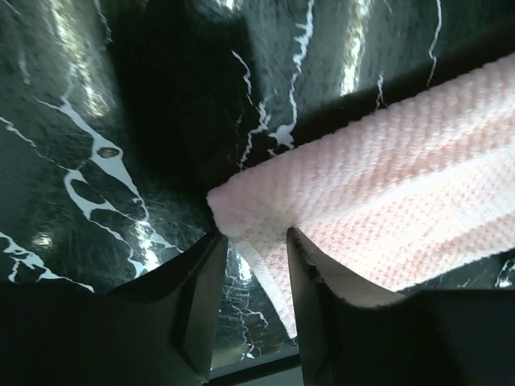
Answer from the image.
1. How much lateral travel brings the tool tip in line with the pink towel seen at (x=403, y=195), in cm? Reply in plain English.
Should be 6.8cm to the right.
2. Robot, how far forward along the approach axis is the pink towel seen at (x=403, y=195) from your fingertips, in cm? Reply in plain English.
1.1cm ahead.
